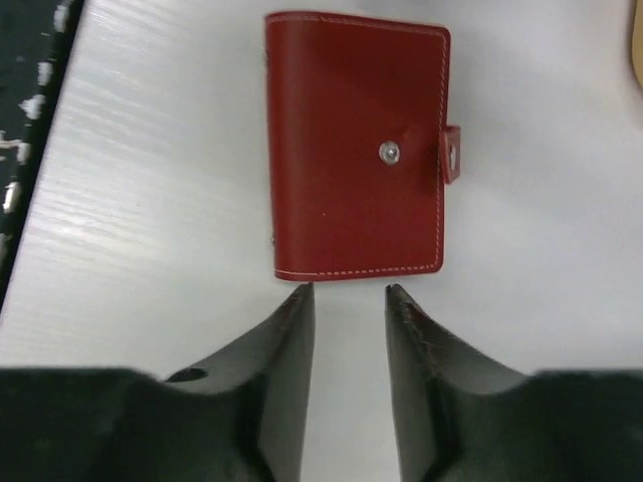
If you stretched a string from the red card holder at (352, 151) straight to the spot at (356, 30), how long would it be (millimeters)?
46

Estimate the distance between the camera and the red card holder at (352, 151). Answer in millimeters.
176

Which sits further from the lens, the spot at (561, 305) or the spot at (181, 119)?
spot at (561, 305)

